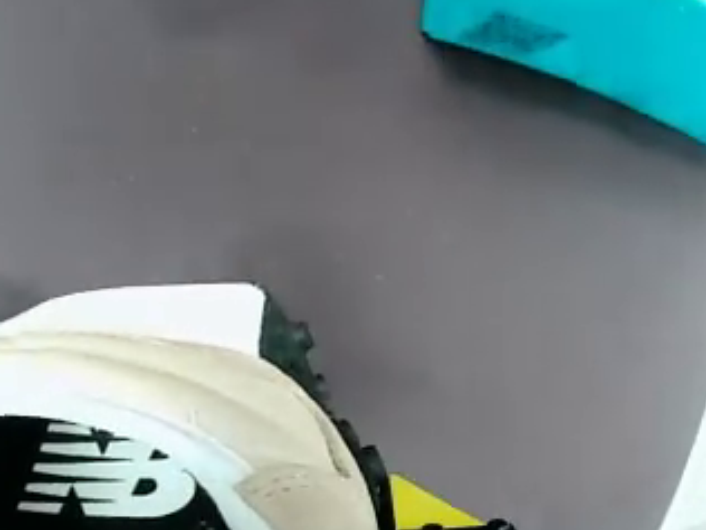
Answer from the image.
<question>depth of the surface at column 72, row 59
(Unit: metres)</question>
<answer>0.211</answer>
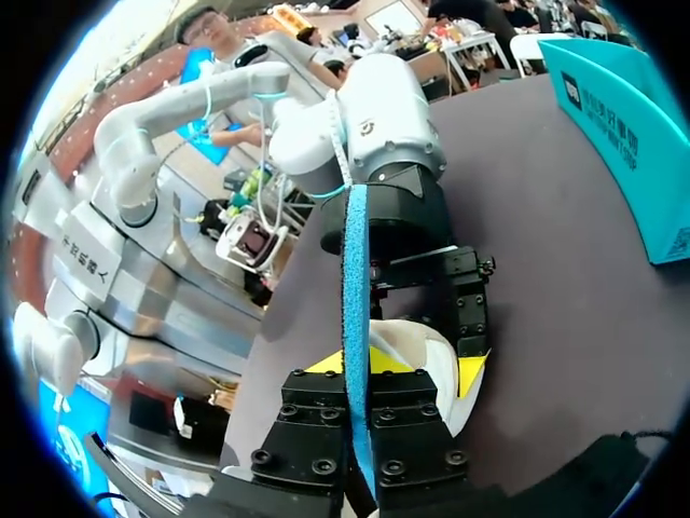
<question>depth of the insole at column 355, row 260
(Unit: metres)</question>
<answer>0.072</answer>
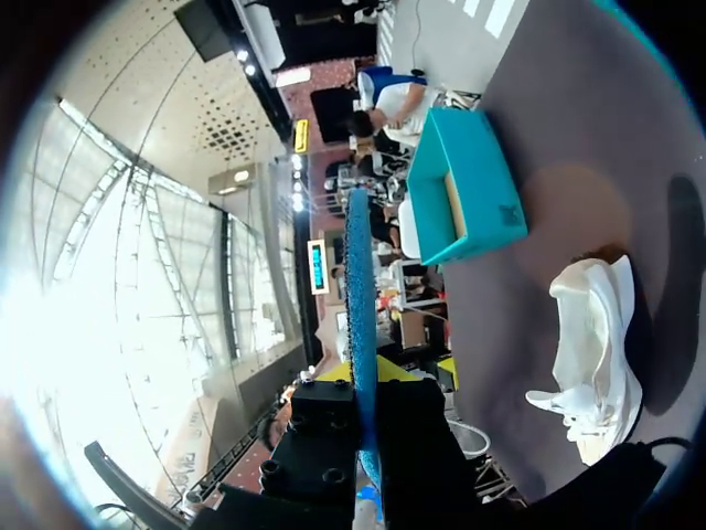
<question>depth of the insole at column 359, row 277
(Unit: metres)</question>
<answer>0.078</answer>
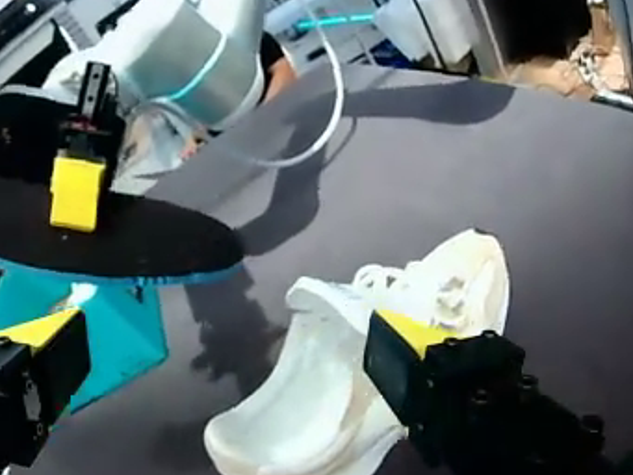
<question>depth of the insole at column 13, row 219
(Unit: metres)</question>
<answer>0.137</answer>
